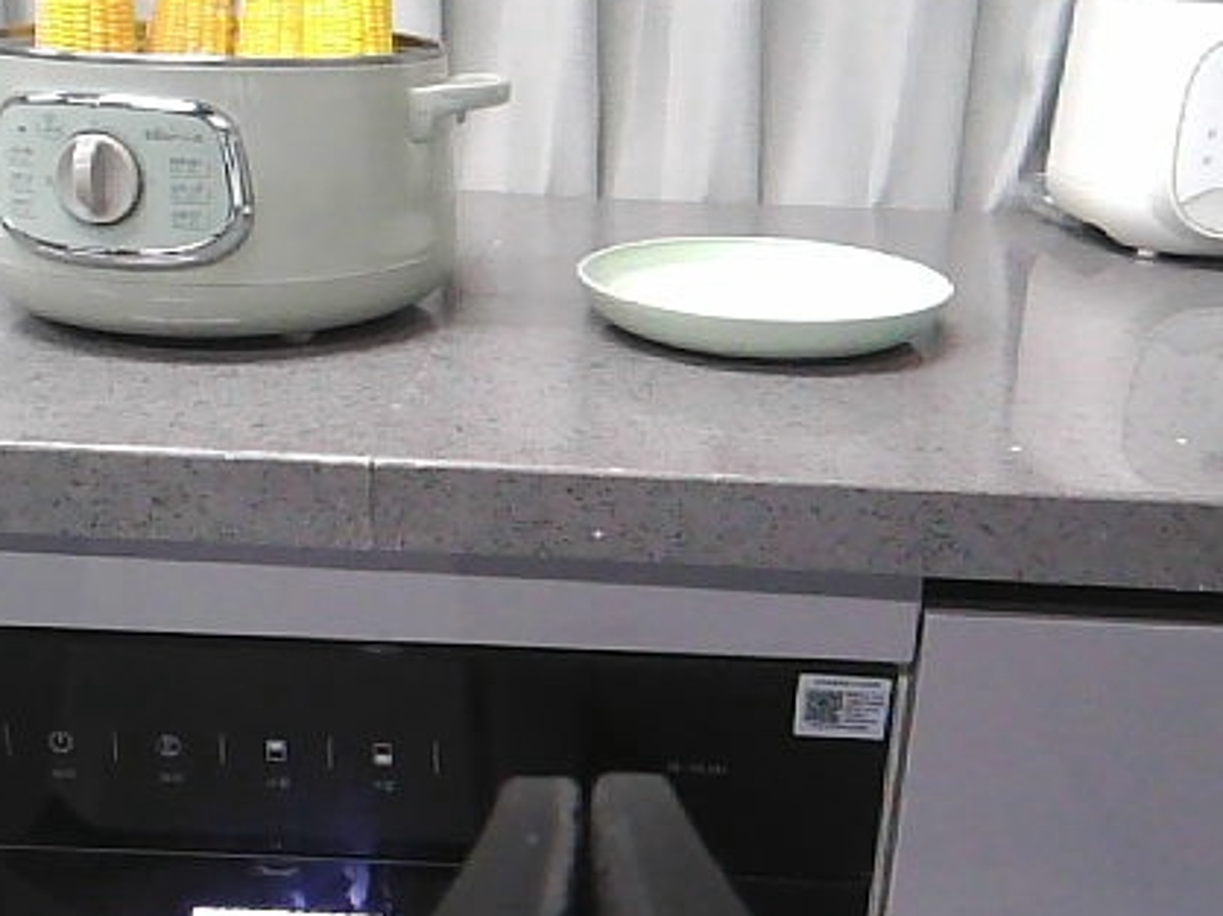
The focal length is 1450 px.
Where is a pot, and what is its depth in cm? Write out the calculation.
Location: (159, 194)
Edge pixels: (210, 338), (216, 60)
Size in pixels = sqrt((216 - 210)**2 + (338 - 60)**2) = 278 px
True size ~ 12.9 cm
Depth = focal length * true size / size in pixels = 1450 * 12.9 / 278 = 67.3 cm
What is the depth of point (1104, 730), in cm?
63.8
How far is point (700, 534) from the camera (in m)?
0.595
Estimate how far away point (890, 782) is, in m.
0.664
